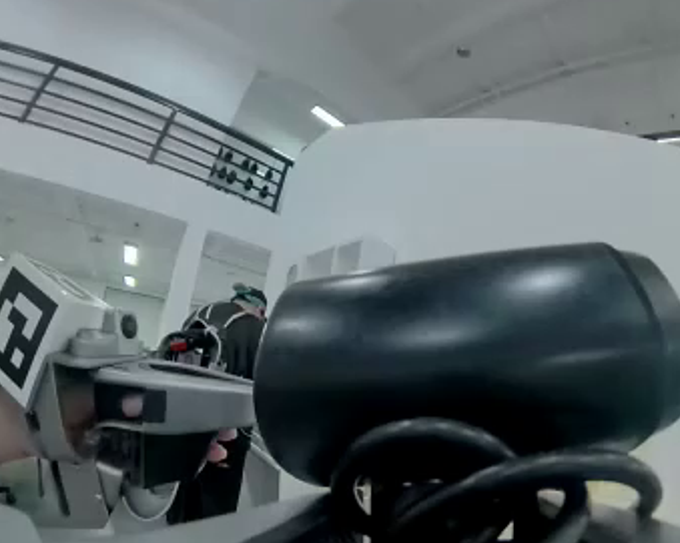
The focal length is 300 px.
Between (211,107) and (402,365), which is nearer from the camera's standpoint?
(402,365)

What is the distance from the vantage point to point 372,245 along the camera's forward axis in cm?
176.7

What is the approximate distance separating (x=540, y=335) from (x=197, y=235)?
11.075 feet

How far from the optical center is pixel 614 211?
884mm

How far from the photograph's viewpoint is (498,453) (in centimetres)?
6.3

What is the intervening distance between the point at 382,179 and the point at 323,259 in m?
0.720

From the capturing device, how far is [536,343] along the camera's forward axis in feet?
0.233

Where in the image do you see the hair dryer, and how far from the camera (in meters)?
(480, 357), 0.075 meters

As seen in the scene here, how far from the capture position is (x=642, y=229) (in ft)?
2.552

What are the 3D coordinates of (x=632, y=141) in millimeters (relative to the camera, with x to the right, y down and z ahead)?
(1152, -649, 903)

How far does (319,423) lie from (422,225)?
1.730 m

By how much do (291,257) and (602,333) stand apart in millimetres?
2973

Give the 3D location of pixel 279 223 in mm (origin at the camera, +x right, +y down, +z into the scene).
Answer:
(-652, -523, 3471)

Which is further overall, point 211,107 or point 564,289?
point 211,107

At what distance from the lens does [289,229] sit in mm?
3197

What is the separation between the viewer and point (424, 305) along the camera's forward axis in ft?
0.296

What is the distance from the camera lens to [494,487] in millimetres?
56

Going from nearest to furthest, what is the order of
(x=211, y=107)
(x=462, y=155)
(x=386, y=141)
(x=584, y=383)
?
(x=584, y=383), (x=462, y=155), (x=386, y=141), (x=211, y=107)
